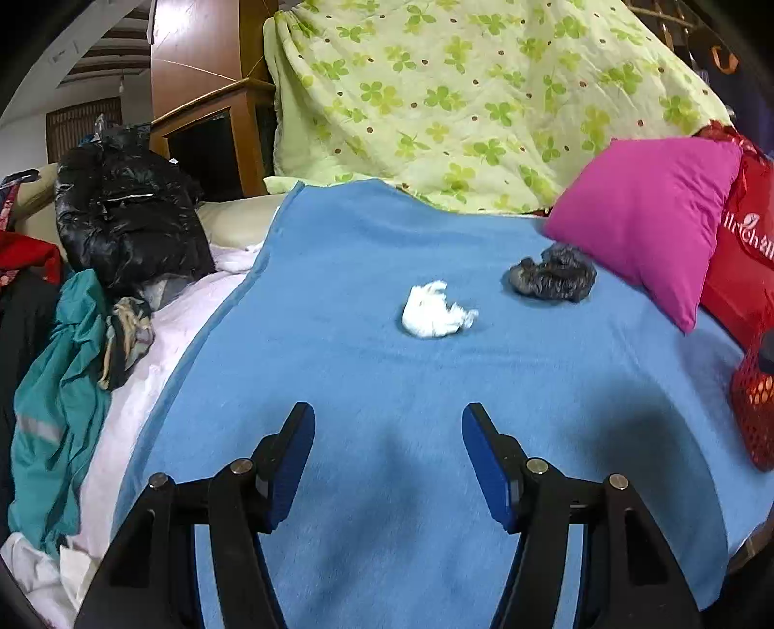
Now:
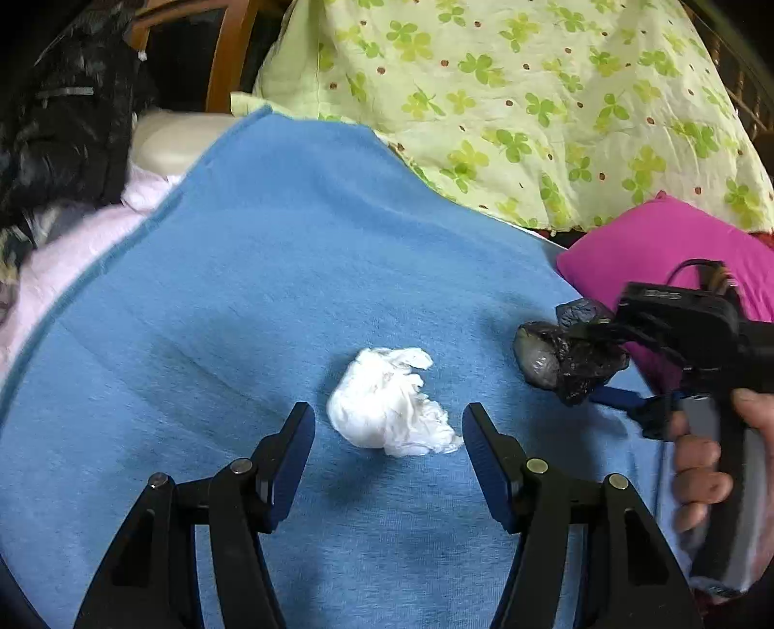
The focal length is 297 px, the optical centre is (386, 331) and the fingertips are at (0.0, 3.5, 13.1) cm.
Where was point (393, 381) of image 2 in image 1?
[429, 300]
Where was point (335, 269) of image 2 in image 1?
[388, 271]
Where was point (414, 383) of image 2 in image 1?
[442, 298]
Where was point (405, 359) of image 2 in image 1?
[434, 287]
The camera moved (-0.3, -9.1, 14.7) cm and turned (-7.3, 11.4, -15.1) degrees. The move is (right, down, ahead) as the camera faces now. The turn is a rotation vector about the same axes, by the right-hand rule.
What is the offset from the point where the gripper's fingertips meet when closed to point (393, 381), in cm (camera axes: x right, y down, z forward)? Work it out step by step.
Same point in image 1: (429, 300)
Lens distortion: small
Without the rotation = (429, 300) rotated by (7.3, -11.4, 15.1) degrees = (382, 267)
Parallax in y = 267 - 381 = -114 px
Pixels from centre = 267 - 331 = -64 px
Depth = (focal length * move down - pixels from centre * move ahead) / parallax = (297 * (-9.1) - (-64) * 14.7) / (-114) = (-2702.7 - (-940.8)) / (-114) = -1761.9 / (-114) = 15.5 cm
Right of the camera = (x - centre x) * depth / focal length = (393 - 386) * 15.5 / 297 = 0.4 cm
Down from the camera = (y - centre y) * depth / focal length = (381 - 331) * 15.5 / 297 = 2.6 cm
Offset = (right, down, depth) - fingertips = (0.4, 2.6, 15.5) - (0.0, 3.5, 13.1) = (0.4, -0.9, 2.4) cm
Between the fingers? no
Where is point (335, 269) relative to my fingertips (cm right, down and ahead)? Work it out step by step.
Same point in image 1: (388, 271)
Lens distortion: small
Without the rotation = (388, 271) rotated by (7.3, -11.4, 15.1) degrees = (350, 224)
Parallax in y = 224 - 269 = -45 px
Pixels from centre = 224 - 331 = -107 px
Depth = (focal length * move down - pixels from centre * move ahead) / parallax = (297 * (-9.1) - (-107) * 14.7) / (-45) = (-2702.7 - (-1572.9)) / (-45) = -1129.8 / (-45) = 25.1 cm
Right of the camera: about -4.4 cm
Down from the camera: about -5.4 cm
Offset = (right, down, depth) - fingertips = (-4.4, -5.4, 25.1) - (0.0, 3.5, 13.1) = (-4.4, -8.9, 12.0) cm
Between the fingers? no
